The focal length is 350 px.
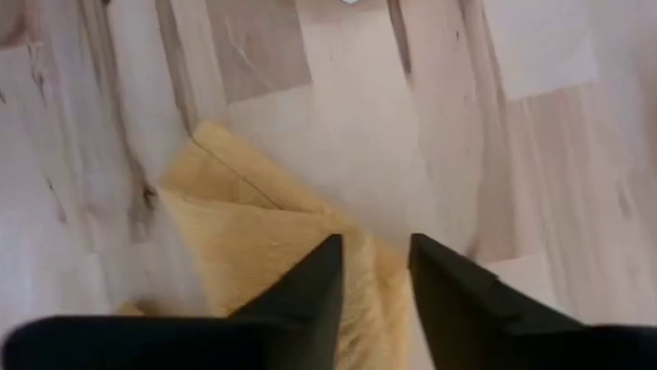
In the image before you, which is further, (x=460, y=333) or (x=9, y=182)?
(x=9, y=182)

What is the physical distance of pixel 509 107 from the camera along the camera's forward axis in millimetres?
165

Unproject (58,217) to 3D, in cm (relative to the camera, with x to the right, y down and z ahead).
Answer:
(-13.9, 1.7, 18.1)

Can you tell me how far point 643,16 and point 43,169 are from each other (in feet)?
1.005

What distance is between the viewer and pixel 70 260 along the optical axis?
179 millimetres

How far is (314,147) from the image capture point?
0.172 metres

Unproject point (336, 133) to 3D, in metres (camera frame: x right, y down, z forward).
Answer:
(0.004, -0.025, 0.171)

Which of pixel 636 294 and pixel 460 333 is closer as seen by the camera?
pixel 460 333

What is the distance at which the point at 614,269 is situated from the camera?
157mm

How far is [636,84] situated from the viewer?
16.2 centimetres

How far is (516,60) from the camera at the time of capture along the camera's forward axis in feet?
0.546

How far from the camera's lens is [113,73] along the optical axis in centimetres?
18.3

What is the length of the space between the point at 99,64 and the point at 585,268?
26.1 cm

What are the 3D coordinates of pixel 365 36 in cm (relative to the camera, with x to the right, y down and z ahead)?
(1.8, -7.3, 17.3)

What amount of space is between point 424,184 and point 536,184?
2.05 inches

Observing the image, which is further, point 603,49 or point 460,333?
point 603,49

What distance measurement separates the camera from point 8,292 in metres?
0.180

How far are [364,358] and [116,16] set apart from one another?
214 millimetres

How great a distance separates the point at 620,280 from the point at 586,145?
64mm

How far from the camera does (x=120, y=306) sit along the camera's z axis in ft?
0.573

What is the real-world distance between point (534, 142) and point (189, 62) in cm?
17.3
